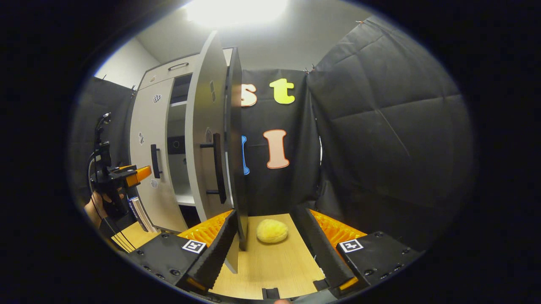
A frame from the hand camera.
what's the real distance the point at <318, 75> to the point at <285, 226>
(in cm) Round it. Just the number.

115

How far away from the viewer does the point at <365, 125> sit, in cm? Round it. Just the number.

48

If you measured straight from the point at <196, 157> to the point at <350, 221> with a ruler, what would you get, in cm? Round it. Just the number.

81

Tell me the distance from the viewpoint to the point at <350, 221>. (in cm) Round it. Just the number.

59

